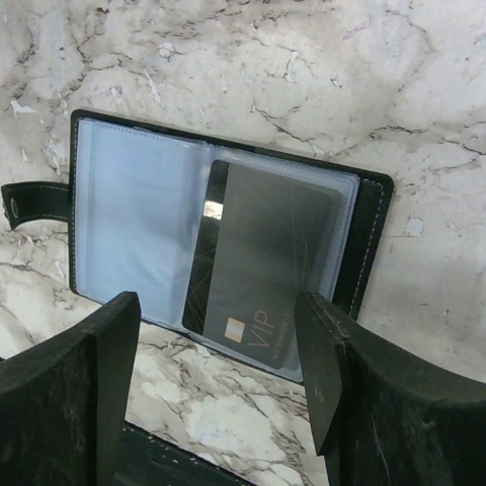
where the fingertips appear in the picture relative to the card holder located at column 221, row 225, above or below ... below
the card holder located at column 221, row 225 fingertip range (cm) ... 5.2
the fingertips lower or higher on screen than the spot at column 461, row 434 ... higher
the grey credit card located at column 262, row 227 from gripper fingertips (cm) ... 4.8
